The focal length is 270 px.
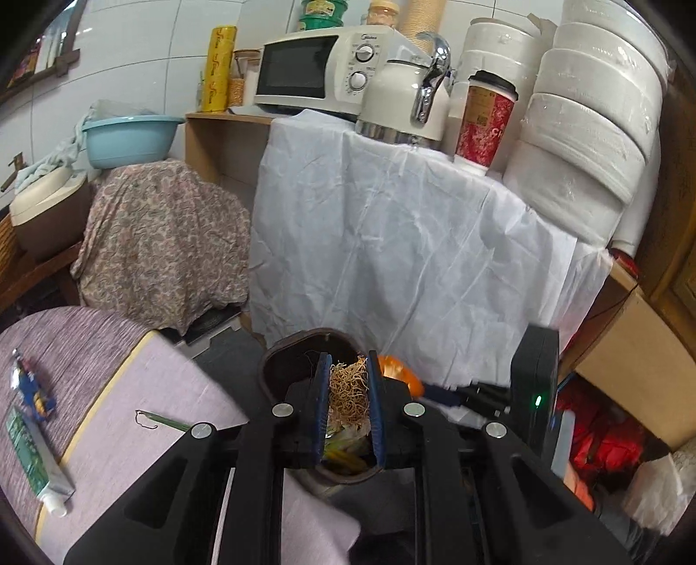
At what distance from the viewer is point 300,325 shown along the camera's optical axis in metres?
0.684

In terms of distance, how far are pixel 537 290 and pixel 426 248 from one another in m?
0.189

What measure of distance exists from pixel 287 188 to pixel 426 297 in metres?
0.366

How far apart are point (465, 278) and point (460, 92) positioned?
37.5 centimetres

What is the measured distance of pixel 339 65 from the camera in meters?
0.441

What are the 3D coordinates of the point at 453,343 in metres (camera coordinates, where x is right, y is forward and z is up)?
(0.173, 0.419, -0.086)

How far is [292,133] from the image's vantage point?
498mm

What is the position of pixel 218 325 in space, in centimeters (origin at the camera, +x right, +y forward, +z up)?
(-54.4, 101.4, -13.9)

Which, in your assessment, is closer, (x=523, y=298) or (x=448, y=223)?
(x=523, y=298)

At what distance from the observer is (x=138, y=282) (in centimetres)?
58.0

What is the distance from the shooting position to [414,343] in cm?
46.4

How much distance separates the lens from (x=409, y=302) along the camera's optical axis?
453mm

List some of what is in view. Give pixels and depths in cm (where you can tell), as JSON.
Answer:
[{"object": "small blue packet", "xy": [35, 391]}, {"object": "black lid", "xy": [494, 83], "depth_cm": 27.5}, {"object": "white microwave", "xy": [318, 70], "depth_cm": 48.3}, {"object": "white sheet", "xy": [392, 244], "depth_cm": 44.5}, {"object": "thin green stem", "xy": [161, 420], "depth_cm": 20.5}, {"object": "floral cloth", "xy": [161, 244], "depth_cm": 58.9}]

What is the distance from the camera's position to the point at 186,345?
91.5cm

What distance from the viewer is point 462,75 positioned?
0.375 m

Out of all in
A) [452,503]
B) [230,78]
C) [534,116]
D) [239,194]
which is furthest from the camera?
[239,194]

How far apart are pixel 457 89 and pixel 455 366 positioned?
21.02 inches

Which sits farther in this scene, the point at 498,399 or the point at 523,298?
the point at 523,298
